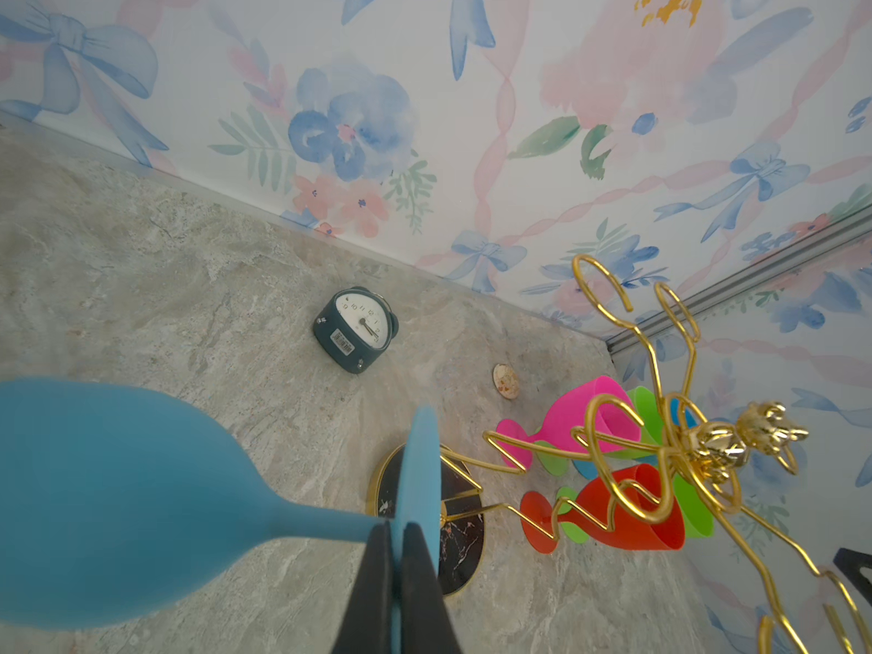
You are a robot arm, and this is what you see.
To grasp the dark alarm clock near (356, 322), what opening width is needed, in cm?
I'd put it at 9.6 centimeters.
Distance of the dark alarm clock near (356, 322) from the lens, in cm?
Roughly 43.5 centimeters.
